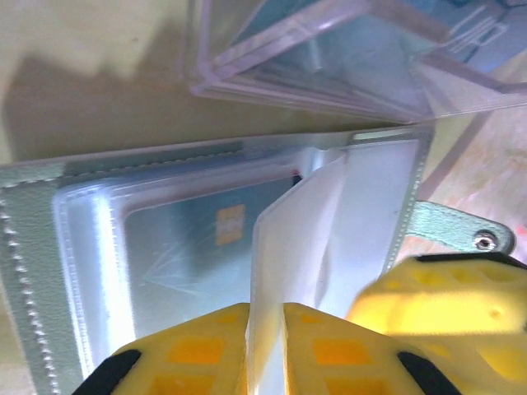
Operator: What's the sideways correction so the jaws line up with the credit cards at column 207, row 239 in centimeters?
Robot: left by 1.5 centimeters
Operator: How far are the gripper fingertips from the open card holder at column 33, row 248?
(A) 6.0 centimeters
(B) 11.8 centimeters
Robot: A
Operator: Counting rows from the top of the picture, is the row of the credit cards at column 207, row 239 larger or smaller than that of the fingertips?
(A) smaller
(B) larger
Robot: A
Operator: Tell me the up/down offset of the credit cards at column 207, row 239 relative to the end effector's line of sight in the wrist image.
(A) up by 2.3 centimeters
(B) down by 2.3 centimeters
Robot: A
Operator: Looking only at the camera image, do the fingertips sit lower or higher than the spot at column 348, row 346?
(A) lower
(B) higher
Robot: B
